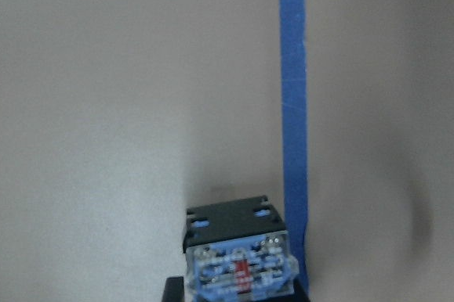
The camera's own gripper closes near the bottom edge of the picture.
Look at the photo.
Please state the horizontal and vertical adjustment that aligns the gripper's axis with the button at 241,272. (in mm)

1 mm to the right, 27 mm up

Work out how far the button at 241,272 is from the camera's viewpoint. (in mm)

121 mm

